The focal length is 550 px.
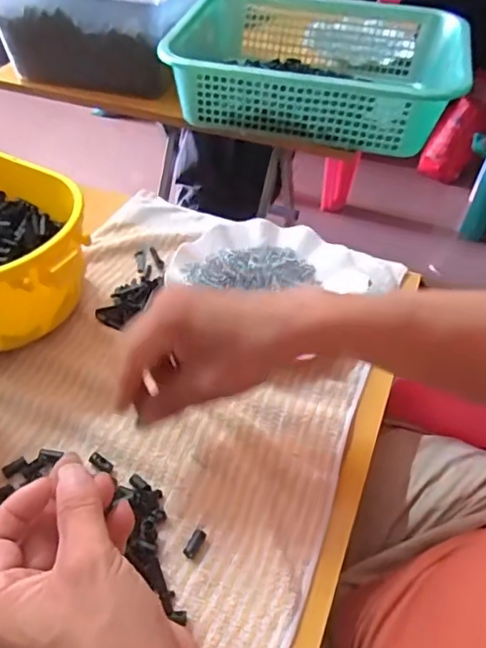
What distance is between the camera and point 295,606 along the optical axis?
34.2 cm

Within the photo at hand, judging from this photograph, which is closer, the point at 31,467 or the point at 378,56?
the point at 31,467

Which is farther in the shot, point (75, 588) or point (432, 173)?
point (432, 173)

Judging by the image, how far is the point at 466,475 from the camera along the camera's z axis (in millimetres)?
473

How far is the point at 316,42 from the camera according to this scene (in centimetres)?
92.7

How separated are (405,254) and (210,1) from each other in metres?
0.815

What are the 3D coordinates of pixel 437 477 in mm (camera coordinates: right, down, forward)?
(160, 129, 469)

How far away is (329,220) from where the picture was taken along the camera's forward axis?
1.553 meters

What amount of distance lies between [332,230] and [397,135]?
0.805m

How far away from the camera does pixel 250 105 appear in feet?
2.436

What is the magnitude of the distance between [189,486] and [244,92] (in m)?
0.528

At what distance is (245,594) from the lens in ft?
1.143

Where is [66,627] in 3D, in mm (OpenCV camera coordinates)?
(-74, 127, 218)

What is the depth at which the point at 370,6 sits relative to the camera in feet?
2.968

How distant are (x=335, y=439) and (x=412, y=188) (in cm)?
147.7

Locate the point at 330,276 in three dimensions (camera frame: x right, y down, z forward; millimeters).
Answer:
(85, -45, 563)

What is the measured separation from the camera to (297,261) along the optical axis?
1.866ft

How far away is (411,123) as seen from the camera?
72.5 cm

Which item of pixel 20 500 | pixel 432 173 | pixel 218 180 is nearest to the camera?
pixel 20 500

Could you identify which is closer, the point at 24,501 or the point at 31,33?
the point at 24,501

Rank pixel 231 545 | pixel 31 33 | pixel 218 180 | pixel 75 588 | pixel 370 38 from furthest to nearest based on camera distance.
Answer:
pixel 218 180, pixel 370 38, pixel 31 33, pixel 231 545, pixel 75 588

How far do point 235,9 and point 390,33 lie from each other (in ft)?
0.800

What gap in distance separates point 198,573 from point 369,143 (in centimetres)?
60.0
